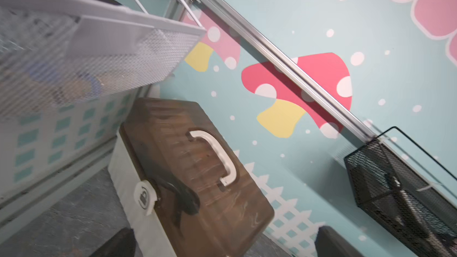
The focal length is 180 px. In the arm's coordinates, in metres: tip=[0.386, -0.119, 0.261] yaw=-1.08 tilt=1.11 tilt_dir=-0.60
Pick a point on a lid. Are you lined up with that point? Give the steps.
Lid: pixel (214, 212)
Where the gripper would land if it went straight down: (4, 164)
Error right in the image ≈ 0.173 m
Error up in the image ≈ -0.078 m
Image right, in the arm's axes = (cos(yaw), sin(yaw)) = (cos(-1.08), sin(-1.08)) = (0.471, -0.882)
Image up, in the arm's axes = (-sin(yaw), cos(yaw)) = (0.882, 0.471)
Move = error right × image right + error up × image up = 0.173 × (0.471, -0.882) + (-0.078) × (0.882, 0.471) = (0.013, -0.189) m
New position = tip + move = (0.386, -0.119) + (0.013, -0.189) = (0.399, -0.308) m
Length of the move = √(0.013² + (-0.189)²) = 0.189 m
Lined up (within 0.02 m)? 0.189 ≥ 0.02, so no
